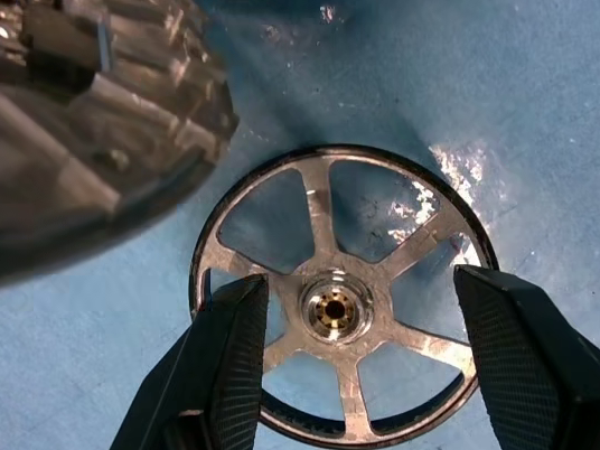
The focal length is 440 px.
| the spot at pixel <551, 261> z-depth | 13.2 centimeters. |
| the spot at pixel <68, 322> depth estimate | 16.1 centimeters. |
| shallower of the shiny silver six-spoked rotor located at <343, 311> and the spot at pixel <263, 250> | The shiny silver six-spoked rotor located at <343, 311>. |
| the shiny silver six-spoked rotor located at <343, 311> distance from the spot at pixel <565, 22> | 9.1 centimeters. |
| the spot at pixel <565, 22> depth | 10.5 centimeters. |
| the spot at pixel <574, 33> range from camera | 10.6 centimeters. |
